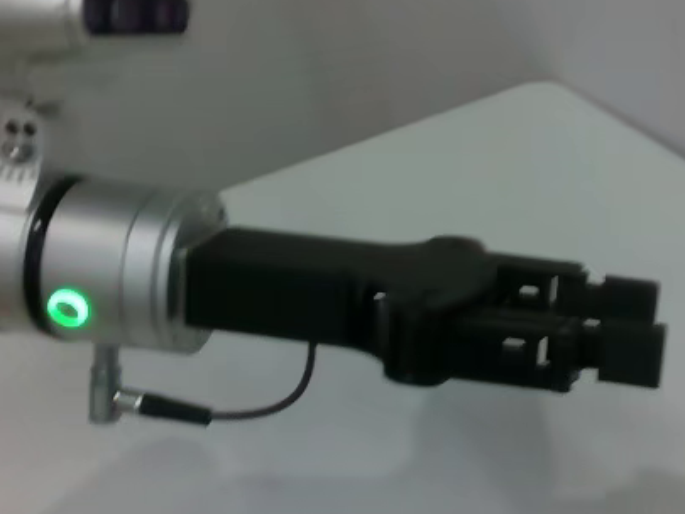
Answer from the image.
estimated depth of the point at [364, 305] (centimetres):
31.0
farther target (the point at [635, 242], the point at [432, 141]):
point at [432, 141]
line length the point at [445, 115] to the point at [528, 124] (centimetres):
7.1
